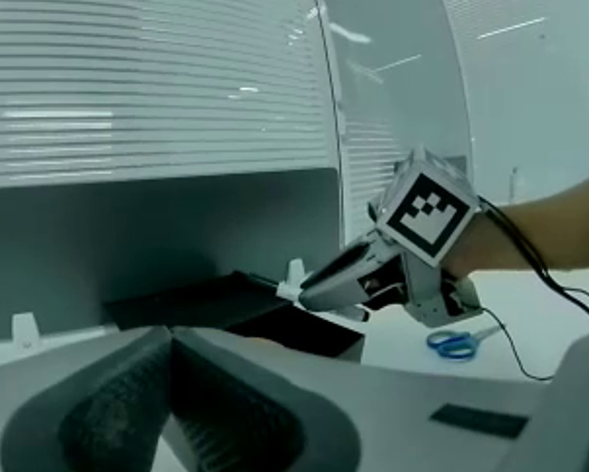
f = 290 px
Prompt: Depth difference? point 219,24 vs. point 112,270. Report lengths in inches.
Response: 5.1 inches.

